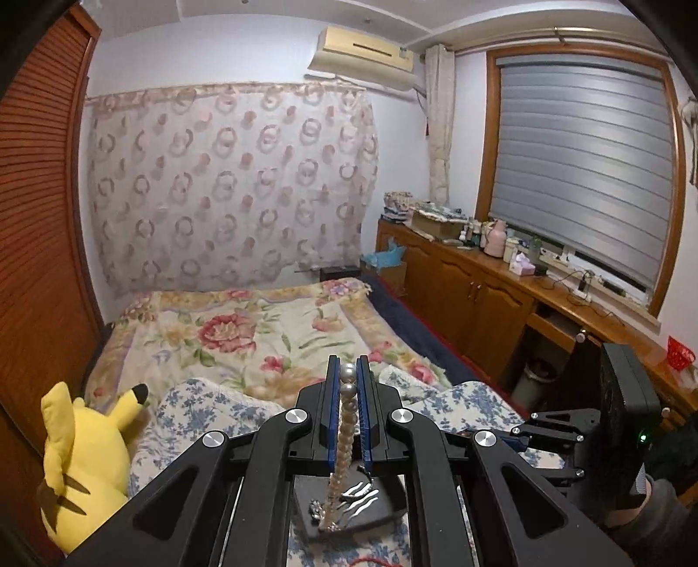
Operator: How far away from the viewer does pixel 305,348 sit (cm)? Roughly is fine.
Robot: 102 centimeters.
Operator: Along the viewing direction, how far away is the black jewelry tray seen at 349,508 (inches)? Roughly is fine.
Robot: 11 inches.
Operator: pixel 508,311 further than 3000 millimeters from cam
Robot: No.
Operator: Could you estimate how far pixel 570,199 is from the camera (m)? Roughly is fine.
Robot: 1.17 meters.
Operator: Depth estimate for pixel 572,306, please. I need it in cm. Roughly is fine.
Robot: 99 centimeters.
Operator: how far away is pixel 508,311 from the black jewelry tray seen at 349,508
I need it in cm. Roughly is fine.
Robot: 135 centimeters.
